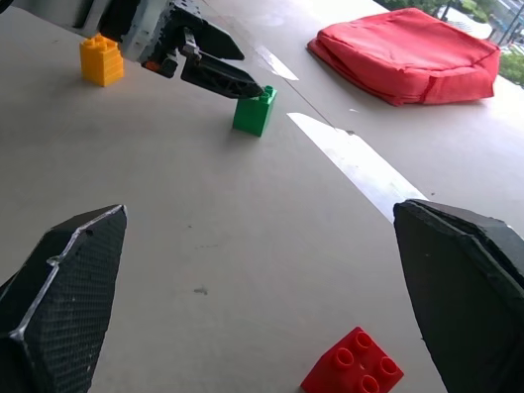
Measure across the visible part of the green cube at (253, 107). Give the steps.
True size ≈ 3.2 cm
Opposite edges: (238, 103), (270, 113)
Size in the image = √((270 − 238)² + (113 − 103)²) = 34 px
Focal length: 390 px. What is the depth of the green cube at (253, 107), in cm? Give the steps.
Depth = focal length × true size ÷ size in the image = 390 × 3.2 ÷ 34 = 36.7 cm
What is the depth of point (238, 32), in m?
0.56
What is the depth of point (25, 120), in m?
0.34
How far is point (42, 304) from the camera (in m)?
0.06
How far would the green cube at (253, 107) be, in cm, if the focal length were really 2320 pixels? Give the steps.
Depth = focal length × true size ÷ size in the image = 2320 × 3.2 ÷ 34 = 218.4 cm
